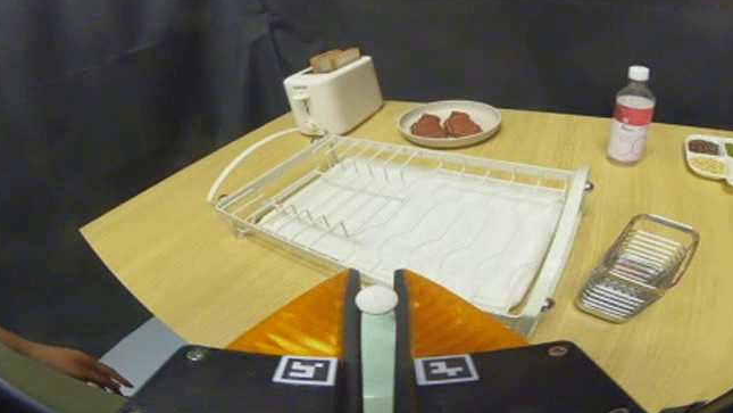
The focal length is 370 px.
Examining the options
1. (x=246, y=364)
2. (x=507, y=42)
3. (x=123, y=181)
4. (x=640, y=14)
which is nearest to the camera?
(x=246, y=364)

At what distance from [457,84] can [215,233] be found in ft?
2.01

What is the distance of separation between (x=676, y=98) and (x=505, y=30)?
0.39m

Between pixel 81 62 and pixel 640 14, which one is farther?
pixel 81 62

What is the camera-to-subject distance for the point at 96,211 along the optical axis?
2.837 feet

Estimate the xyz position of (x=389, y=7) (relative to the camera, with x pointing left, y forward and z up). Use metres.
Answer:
(-0.054, 0.741, 0.521)

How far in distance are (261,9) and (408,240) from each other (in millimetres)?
948

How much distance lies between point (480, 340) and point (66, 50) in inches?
42.00

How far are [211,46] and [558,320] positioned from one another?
1.13 meters

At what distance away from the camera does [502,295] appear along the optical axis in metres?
0.33

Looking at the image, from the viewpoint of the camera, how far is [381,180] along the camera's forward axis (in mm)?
539

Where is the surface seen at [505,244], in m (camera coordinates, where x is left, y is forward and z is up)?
(-0.148, 0.382, -0.050)

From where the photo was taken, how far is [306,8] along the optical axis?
0.87m

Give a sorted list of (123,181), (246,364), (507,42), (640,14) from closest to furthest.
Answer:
1. (246,364)
2. (640,14)
3. (507,42)
4. (123,181)

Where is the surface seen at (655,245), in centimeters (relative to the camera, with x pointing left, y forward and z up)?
(-30.5, 30.9, -6.4)

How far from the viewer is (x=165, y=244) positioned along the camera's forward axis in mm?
479

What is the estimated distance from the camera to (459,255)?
38.7 centimetres

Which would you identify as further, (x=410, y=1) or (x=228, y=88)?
(x=228, y=88)

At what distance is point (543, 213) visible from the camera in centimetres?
40.3

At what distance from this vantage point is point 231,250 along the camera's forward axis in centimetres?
45.0

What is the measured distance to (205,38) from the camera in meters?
0.92

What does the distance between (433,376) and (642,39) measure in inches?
29.06

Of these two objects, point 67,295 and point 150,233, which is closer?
point 150,233
